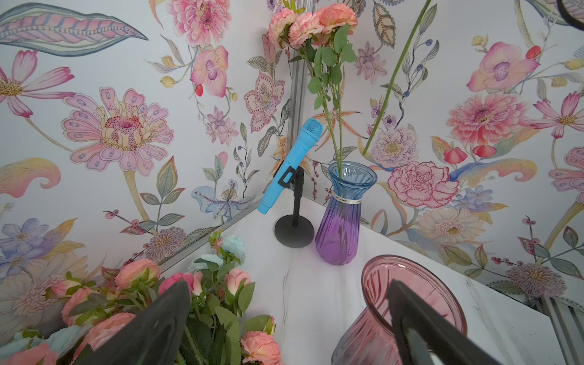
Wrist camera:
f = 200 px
do i go right to grab the toy blue microphone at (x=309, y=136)? Yes
For this image, determine the depth of the toy blue microphone. Approximately 0.439 metres
